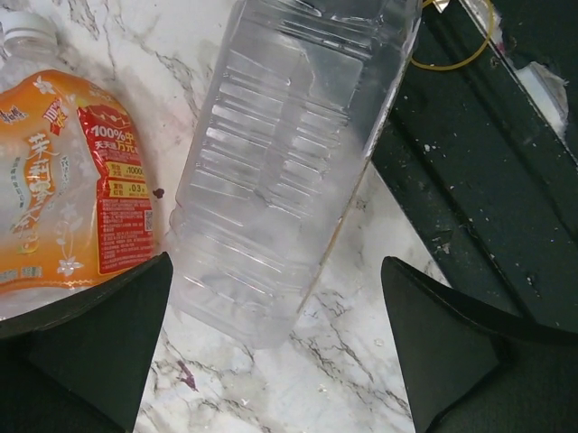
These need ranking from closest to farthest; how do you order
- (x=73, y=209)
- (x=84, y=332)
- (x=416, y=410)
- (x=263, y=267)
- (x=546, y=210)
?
(x=84, y=332)
(x=416, y=410)
(x=546, y=210)
(x=73, y=209)
(x=263, y=267)

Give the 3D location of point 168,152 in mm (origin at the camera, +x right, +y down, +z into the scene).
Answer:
(-89, -49, 255)

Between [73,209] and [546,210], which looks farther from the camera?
[73,209]

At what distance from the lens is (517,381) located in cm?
6.2

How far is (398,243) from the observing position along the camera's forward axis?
0.220 metres

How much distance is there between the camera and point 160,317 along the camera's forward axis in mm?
138

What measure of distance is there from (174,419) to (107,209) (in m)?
0.190

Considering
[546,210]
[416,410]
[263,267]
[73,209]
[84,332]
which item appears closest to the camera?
[84,332]

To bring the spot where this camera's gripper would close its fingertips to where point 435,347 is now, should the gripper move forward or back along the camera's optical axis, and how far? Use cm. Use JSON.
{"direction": "back", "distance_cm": 5.3}

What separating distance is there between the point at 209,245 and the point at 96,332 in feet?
0.542

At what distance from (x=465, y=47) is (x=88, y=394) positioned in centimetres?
22.8

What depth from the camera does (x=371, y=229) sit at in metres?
0.223

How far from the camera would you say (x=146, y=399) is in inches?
11.72

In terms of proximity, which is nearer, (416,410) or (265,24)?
(416,410)

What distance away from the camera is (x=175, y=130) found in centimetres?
25.0

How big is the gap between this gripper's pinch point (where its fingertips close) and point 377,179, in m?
0.100

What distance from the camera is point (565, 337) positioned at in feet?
0.223

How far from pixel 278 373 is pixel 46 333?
208 mm

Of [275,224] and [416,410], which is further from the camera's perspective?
[275,224]

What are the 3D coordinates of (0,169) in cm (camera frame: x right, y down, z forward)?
(-20.6, -3.7, 24.7)

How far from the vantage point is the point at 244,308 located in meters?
0.257

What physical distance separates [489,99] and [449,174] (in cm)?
4.5

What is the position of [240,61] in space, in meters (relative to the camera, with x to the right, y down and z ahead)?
(-0.033, -0.104, 0.229)

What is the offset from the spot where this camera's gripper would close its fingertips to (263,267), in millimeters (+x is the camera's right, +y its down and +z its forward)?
(-13, 14, 99)

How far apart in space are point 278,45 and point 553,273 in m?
0.208

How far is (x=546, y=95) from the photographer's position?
0.601 feet

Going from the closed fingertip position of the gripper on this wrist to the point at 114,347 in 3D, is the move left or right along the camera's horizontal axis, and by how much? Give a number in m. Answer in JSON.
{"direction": "left", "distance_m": 0.045}
